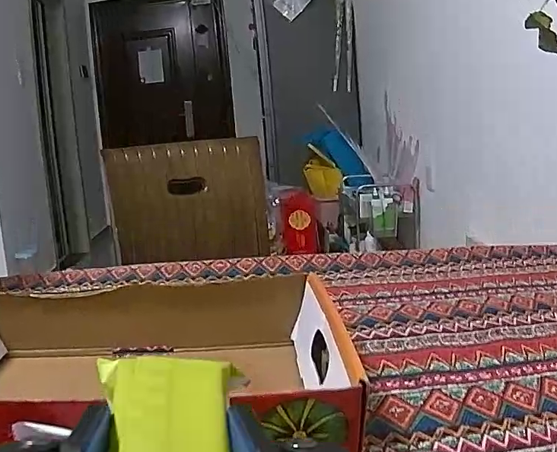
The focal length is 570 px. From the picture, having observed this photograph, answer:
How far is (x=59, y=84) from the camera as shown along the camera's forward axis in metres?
3.858

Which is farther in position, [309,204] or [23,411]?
[309,204]

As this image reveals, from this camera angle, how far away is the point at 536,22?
0.663 metres

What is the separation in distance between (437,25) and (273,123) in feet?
4.938

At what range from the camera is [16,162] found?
9.828ft

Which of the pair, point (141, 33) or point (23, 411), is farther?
point (141, 33)

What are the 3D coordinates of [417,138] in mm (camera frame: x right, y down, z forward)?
(556, -350, 2189)

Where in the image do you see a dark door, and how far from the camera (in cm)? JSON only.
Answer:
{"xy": [163, 69], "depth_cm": 481.9}

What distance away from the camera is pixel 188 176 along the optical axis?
4.452 ft

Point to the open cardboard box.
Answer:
(106, 344)

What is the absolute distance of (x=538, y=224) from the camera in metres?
1.255

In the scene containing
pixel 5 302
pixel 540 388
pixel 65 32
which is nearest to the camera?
pixel 540 388

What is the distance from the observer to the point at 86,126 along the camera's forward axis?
14.791 feet

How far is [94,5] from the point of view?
464.0 cm

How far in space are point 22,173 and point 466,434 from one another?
3.204m

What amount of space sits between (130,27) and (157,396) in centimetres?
509.0

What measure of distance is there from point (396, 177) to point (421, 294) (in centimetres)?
193.1

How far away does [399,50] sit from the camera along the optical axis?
2.305 m

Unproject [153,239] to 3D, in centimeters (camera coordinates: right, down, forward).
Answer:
(-29.4, 3.0, 131.5)
